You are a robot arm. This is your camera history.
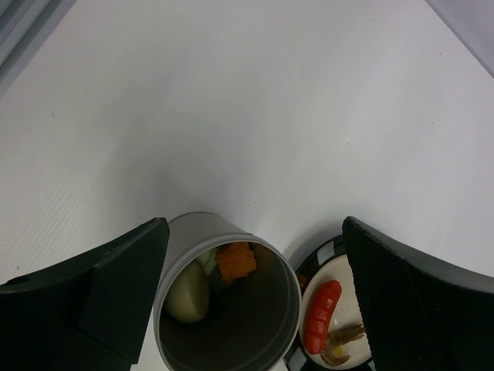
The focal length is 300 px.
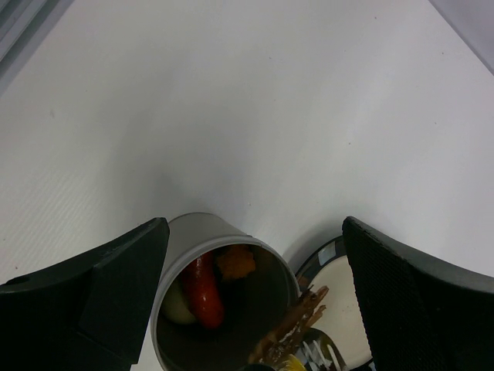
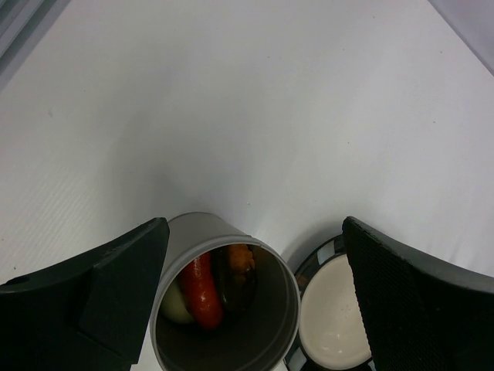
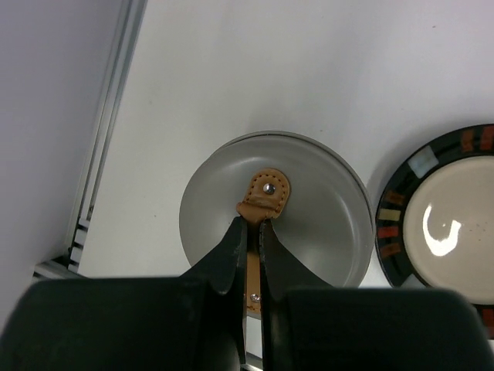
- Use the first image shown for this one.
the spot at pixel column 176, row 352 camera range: 218 mm
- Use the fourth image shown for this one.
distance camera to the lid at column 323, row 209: 146 mm
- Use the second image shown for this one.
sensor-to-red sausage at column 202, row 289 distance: 250 mm
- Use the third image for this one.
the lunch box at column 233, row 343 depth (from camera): 252 mm
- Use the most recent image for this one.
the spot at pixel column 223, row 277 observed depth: 78 mm
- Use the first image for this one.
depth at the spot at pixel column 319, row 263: 382 mm
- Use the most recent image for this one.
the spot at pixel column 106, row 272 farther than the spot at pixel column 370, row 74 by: 93 mm
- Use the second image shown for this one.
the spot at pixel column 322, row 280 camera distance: 386 mm
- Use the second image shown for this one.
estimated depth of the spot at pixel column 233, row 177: 355 mm
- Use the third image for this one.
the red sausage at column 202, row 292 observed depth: 251 mm
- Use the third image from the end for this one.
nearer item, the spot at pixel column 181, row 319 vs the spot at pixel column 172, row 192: the spot at pixel column 181, row 319
